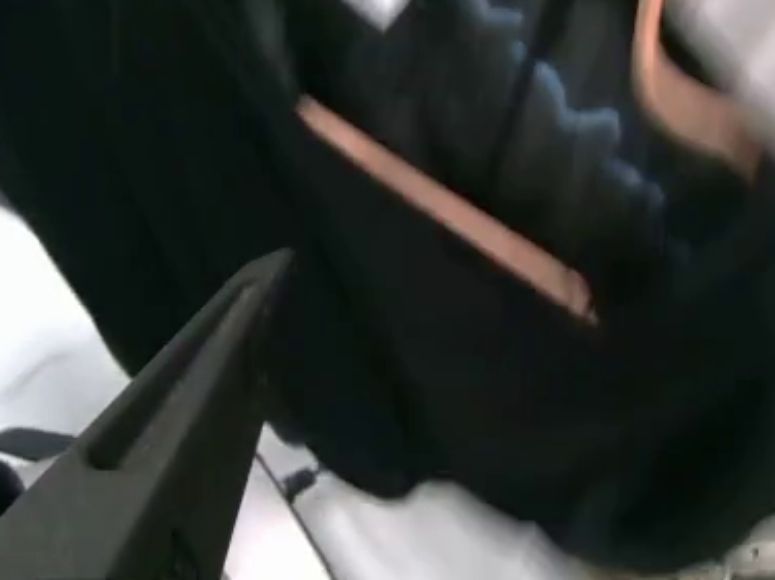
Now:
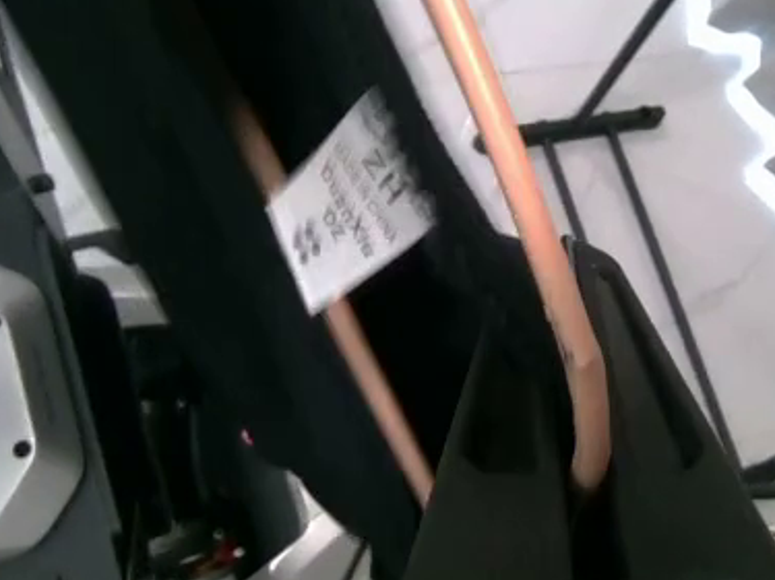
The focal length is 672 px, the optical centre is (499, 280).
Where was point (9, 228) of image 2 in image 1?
out of view
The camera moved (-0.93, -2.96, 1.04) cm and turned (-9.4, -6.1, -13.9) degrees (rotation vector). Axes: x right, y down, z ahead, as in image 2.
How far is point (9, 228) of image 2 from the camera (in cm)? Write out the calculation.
In image 1: out of view, so can't triangulate
Depth: about 33.5 cm
